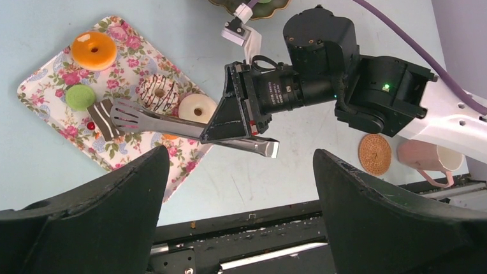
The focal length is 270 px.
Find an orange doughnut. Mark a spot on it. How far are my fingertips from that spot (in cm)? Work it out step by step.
Where the fingertips would meet: at (238, 154), depth ≈ 14.9 cm
Orange doughnut: at (93, 49), depth ≈ 45.4 cm
Ahead = object depth - fingertip depth = 45.4 - 14.9 = 30.5 cm
Right of the fingertips ≈ -24.7 cm
Down from the fingertips ≈ -13.8 cm
Total distance = √(ahead² + right² + down²) = √(30.5² + (-24.7)² + (-13.8)²) = 41.6 cm
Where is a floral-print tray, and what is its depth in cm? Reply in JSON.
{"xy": [142, 62], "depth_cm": 50.4}
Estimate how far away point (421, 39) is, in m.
0.782
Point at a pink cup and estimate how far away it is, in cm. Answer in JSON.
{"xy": [426, 156], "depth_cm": 60.2}
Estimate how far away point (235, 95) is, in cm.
36.0
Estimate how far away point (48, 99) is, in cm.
44.3
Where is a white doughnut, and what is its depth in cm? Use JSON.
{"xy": [196, 106], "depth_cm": 49.6}
